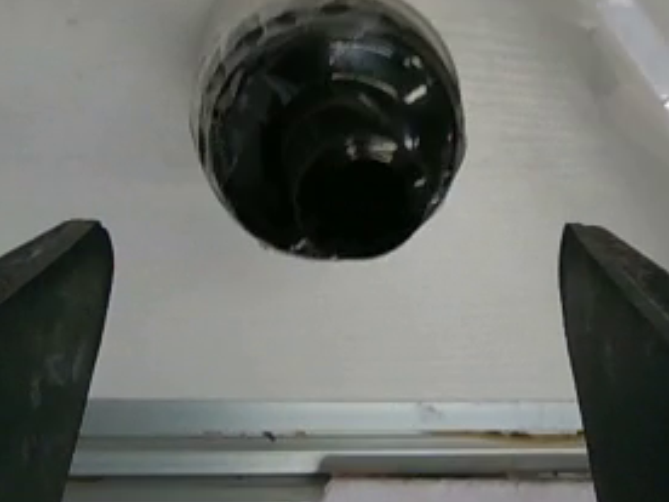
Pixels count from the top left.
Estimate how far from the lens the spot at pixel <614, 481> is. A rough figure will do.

0.12m.

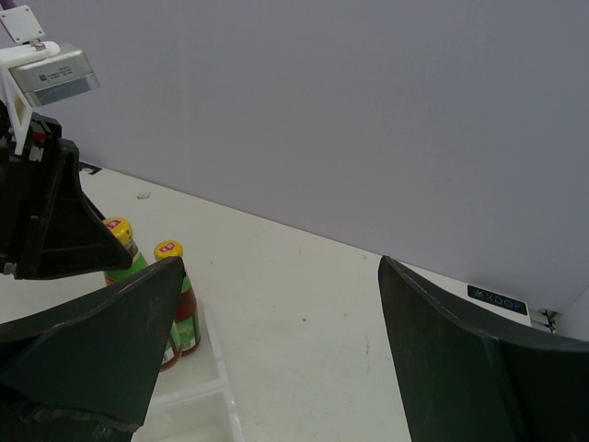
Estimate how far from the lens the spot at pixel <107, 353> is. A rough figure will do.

0.09m.

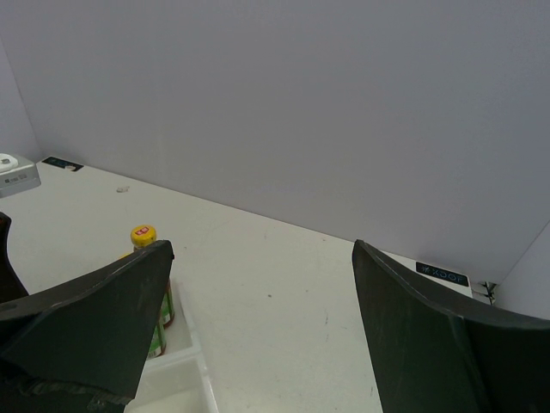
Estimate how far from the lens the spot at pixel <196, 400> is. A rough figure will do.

0.47m.

